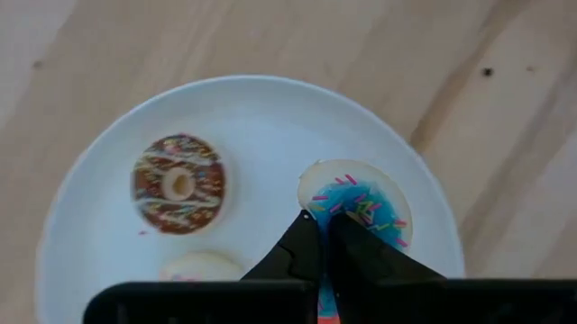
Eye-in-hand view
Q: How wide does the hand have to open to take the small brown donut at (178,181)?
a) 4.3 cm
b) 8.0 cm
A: a)
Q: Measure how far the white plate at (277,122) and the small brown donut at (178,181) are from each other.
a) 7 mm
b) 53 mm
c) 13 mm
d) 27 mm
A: b)
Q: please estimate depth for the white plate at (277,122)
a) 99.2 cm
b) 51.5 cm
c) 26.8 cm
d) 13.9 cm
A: d)
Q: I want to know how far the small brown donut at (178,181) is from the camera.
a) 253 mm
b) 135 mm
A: b)
